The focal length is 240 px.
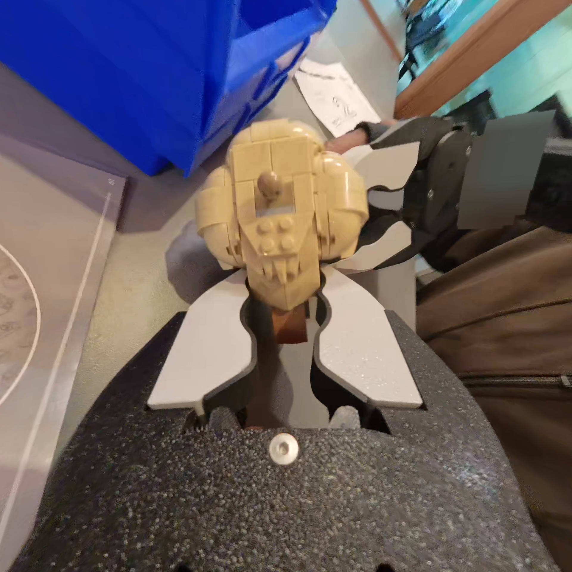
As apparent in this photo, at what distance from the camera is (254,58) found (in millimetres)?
111

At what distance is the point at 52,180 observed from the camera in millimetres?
111

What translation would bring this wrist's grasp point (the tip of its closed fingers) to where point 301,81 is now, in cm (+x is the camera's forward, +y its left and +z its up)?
(16.4, -2.0, 25.3)

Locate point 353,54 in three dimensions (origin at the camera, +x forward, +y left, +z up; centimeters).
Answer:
(78.4, -22.0, 75.8)

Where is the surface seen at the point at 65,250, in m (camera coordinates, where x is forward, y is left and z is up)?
(0.105, 0.097, 0.015)

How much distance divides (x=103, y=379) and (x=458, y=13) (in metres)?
6.730

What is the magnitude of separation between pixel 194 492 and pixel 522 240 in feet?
1.304

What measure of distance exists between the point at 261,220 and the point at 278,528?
8.8 centimetres

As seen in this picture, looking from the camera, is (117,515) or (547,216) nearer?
(117,515)

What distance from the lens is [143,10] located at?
78 mm

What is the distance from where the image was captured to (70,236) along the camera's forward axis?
0.108 metres

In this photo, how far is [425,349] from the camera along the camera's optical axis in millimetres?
77

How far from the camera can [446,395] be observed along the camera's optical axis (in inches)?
2.50

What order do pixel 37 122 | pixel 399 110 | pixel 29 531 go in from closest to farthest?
pixel 29 531
pixel 37 122
pixel 399 110

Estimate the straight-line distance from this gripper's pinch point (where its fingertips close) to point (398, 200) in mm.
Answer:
125

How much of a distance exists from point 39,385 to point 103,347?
27 millimetres

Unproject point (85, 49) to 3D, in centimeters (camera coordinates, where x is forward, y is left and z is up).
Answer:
(9.4, 7.9, 9.3)

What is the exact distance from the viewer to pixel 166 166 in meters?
0.153

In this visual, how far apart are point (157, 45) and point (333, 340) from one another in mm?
119

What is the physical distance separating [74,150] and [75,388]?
115 mm

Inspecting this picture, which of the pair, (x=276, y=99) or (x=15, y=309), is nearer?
(x=15, y=309)

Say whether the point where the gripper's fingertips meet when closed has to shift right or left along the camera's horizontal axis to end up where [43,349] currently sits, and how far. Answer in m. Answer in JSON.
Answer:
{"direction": "left", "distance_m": 0.087}

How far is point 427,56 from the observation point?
401.1 cm

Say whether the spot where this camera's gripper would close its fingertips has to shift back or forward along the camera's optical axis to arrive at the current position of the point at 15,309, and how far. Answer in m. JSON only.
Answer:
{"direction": "back", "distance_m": 0.056}

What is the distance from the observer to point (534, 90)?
115.24 inches

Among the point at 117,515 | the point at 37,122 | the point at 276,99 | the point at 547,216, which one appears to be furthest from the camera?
the point at 276,99

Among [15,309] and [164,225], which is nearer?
[15,309]
